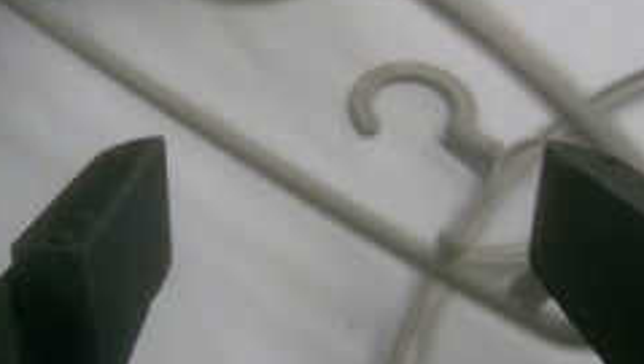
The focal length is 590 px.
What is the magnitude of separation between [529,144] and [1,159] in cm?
25.5

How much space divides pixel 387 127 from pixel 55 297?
0.806 feet

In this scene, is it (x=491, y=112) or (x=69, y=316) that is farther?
(x=491, y=112)

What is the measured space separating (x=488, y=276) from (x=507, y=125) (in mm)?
91

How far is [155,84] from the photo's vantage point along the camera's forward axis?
301 mm

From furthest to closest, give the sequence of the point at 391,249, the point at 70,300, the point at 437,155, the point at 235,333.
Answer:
the point at 437,155
the point at 391,249
the point at 235,333
the point at 70,300

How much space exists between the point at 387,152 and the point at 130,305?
22.0 cm

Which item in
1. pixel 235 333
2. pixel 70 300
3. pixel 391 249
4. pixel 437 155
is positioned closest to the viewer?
pixel 70 300

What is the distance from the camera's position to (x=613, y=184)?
0.085m

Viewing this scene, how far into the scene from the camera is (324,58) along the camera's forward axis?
1.069ft

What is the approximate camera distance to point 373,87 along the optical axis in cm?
31.3

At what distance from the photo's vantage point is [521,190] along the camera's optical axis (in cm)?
28.5

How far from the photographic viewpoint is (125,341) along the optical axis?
3.18 inches

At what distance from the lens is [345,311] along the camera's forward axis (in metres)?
0.245

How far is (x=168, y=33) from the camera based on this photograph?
326mm

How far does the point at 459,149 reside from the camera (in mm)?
297

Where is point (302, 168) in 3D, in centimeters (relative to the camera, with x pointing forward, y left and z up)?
(28.2, 0.9, 0.7)

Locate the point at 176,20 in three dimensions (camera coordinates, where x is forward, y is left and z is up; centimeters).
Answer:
(33.3, 8.5, 9.5)

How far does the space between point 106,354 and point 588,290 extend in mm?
68

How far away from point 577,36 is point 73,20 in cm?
29.9

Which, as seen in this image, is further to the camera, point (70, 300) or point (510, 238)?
point (510, 238)

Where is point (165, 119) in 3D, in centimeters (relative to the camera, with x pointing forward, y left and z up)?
(29.3, 7.9, 3.2)

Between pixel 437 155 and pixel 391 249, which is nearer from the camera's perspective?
pixel 391 249
